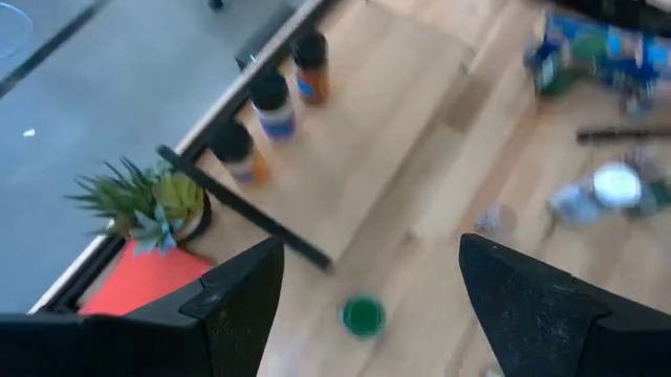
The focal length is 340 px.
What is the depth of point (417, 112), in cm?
48.8
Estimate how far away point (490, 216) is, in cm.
44.4
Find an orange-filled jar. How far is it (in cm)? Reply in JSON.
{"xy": [310, 46], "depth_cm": 39.7}
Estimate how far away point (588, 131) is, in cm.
51.6
